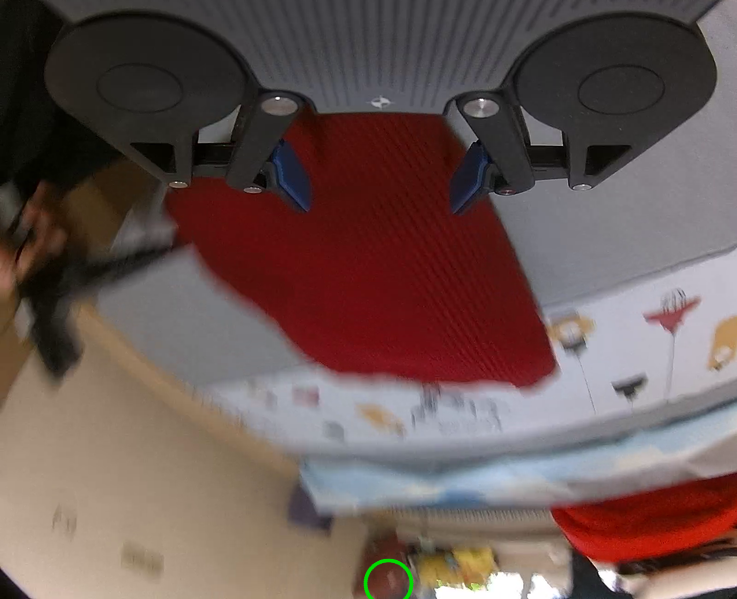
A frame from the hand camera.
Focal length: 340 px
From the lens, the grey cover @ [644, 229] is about 23 cm away.
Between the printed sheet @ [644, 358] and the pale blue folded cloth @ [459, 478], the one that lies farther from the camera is the pale blue folded cloth.
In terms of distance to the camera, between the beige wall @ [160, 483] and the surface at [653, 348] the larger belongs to the beige wall @ [160, 483].
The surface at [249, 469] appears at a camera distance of 126 cm.
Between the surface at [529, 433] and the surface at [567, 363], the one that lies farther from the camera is the surface at [529, 433].
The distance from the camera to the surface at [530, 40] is 4 cm.
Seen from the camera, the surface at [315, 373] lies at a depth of 53 cm.
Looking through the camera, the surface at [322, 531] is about 123 cm away.
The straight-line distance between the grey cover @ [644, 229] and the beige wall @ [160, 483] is 148 cm.
